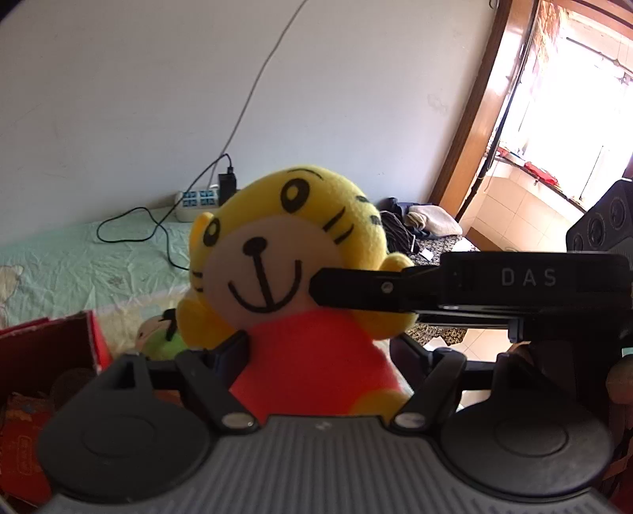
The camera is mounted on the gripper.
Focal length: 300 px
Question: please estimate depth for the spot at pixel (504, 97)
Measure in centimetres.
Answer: 111.7

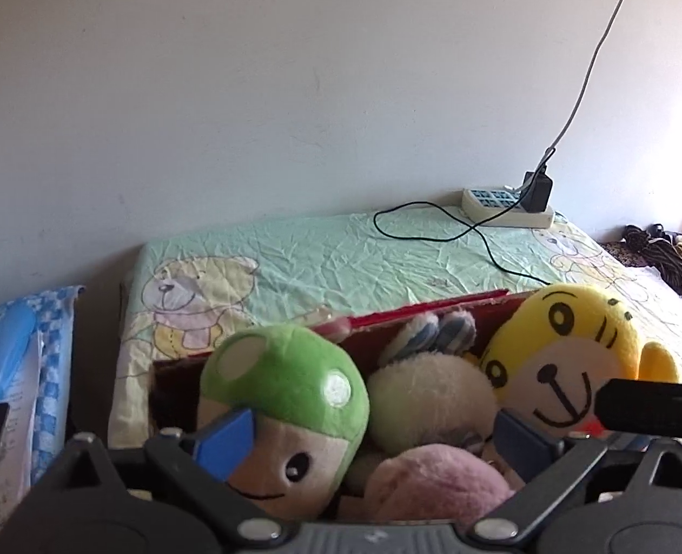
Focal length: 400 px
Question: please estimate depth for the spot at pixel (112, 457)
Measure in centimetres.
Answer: 7.7

